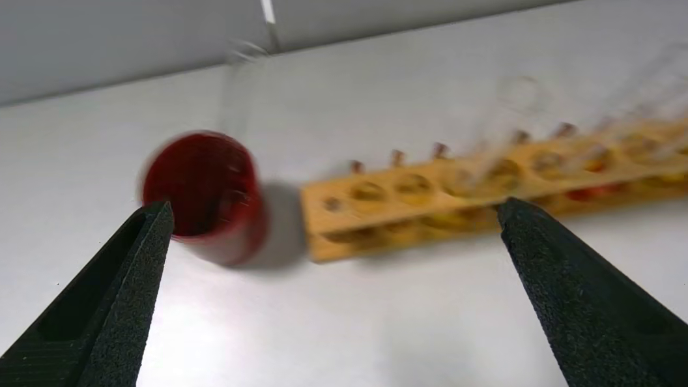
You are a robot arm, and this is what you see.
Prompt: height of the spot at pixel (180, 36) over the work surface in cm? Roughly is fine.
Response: 4 cm

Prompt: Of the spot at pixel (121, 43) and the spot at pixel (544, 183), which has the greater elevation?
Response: the spot at pixel (544, 183)

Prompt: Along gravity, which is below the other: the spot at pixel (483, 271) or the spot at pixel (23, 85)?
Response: the spot at pixel (483, 271)

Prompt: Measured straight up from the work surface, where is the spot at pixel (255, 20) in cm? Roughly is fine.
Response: 4 cm

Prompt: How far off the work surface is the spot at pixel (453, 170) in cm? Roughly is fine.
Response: 9 cm

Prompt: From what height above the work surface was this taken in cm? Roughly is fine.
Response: 34 cm

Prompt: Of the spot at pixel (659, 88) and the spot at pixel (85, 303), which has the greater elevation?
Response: the spot at pixel (85, 303)

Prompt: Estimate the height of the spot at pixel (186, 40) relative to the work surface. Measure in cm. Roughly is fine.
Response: 4 cm

